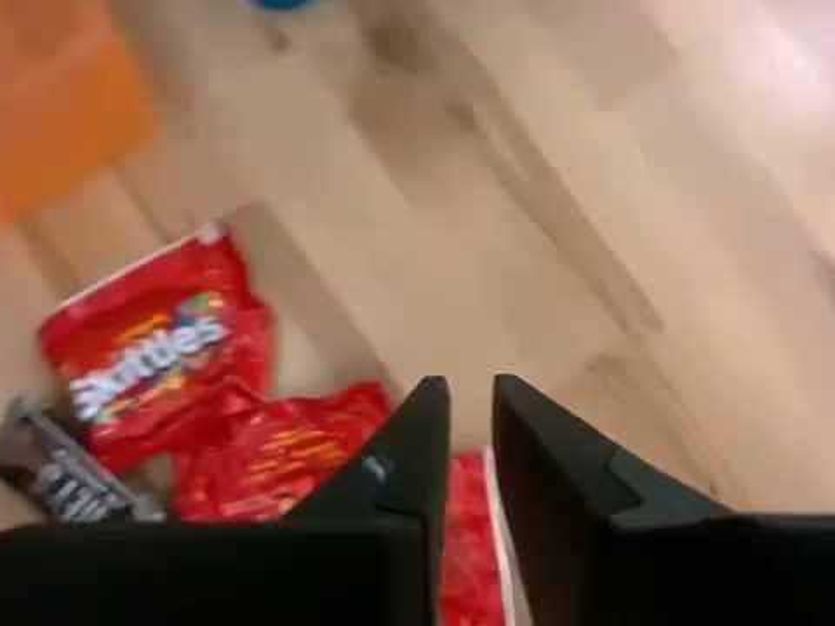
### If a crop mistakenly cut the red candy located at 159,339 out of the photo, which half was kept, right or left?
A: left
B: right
B

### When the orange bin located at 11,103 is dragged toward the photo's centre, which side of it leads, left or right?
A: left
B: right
B

